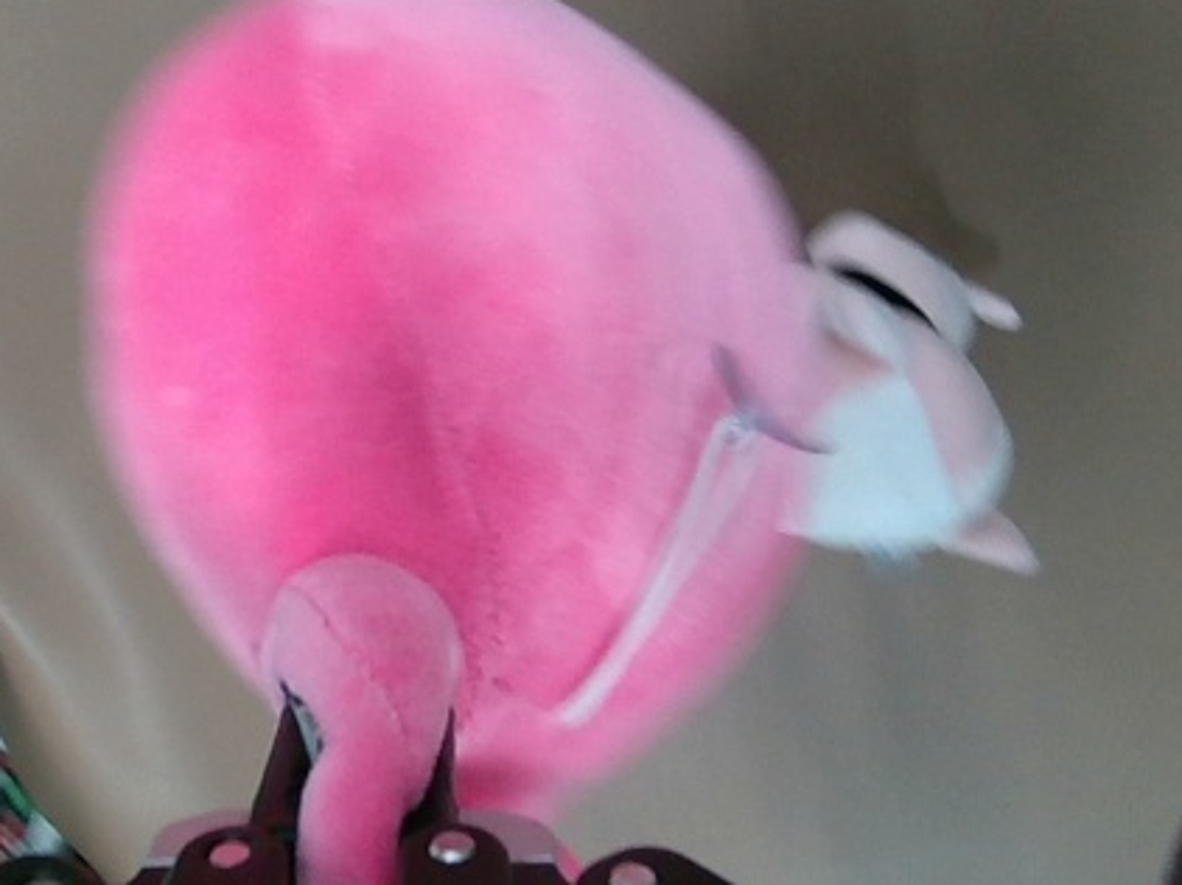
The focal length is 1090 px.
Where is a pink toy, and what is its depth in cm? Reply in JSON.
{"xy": [452, 351], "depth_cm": 17.7}
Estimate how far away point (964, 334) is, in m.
0.524
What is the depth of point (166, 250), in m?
0.183
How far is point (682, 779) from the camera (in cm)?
72.5
